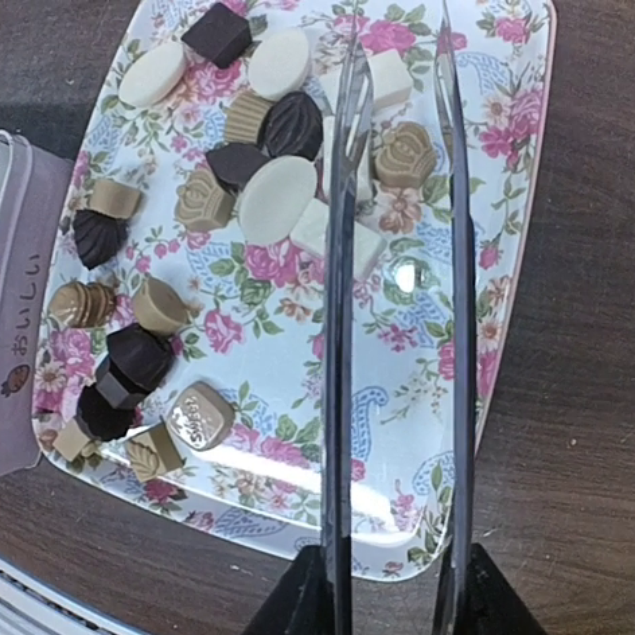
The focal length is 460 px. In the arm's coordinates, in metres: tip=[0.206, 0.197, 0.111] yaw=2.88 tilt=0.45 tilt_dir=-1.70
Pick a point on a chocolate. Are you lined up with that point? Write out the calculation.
Chocolate: pixel (292, 127)
Where the gripper would land: (405, 456)
Gap right in the image ≈ -0.043 m
Gap up in the image ≈ 0.138 m
Image right, in the arm's axes = (cos(yaw), sin(yaw)) = (cos(2.88), sin(2.88)) = (-0.966, 0.259)
Image up, in the arm's axes = (-sin(yaw), cos(yaw)) = (-0.259, -0.966)
Move = gap right * image right + gap up * image up = -0.043 * (-0.966, 0.259) + 0.138 * (-0.259, -0.966) = (0.006, -0.144) m
Target = tip + move = (0.206, 0.197) + (0.006, -0.144) = (0.212, 0.053) m
Length of the move = sqrt(0.006^2 + (-0.144)^2) = 0.144 m
Lined up (within 0.02 m)? 0.144 >= 0.02, so no
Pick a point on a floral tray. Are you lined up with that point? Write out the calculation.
Floral tray: pixel (253, 342)
Where the gripper would land: (405, 456)
Gap right in the image ≈ -0.064 m
Gap up in the image ≈ 0.049 m
Image right, in the arm's axes = (cos(yaw), sin(yaw)) = (cos(2.88), sin(2.88)) = (-0.966, 0.259)
Image up, in the arm's axes = (-sin(yaw), cos(yaw)) = (-0.259, -0.966)
Move = gap right * image right + gap up * image up = -0.064 * (-0.966, 0.259) + 0.049 * (-0.259, -0.966) = (0.049, -0.064) m
Target = tip + move = (0.206, 0.197) + (0.049, -0.064) = (0.255, 0.133) m
Length of the move = sqrt(0.049^2 + (-0.064)^2) = 0.081 m
Lined up (within 0.02 m)? 0.081 >= 0.02, so no
